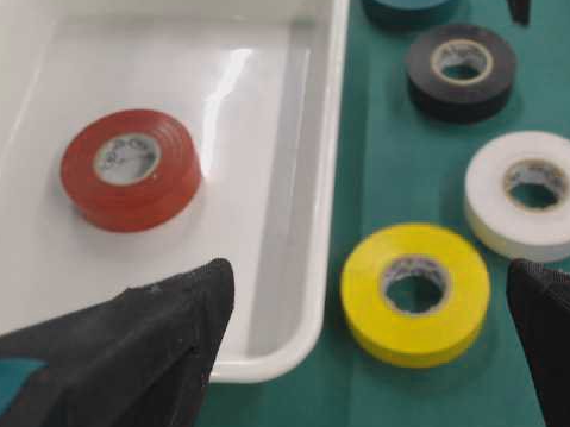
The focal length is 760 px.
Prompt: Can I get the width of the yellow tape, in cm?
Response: 7.4 cm or so.

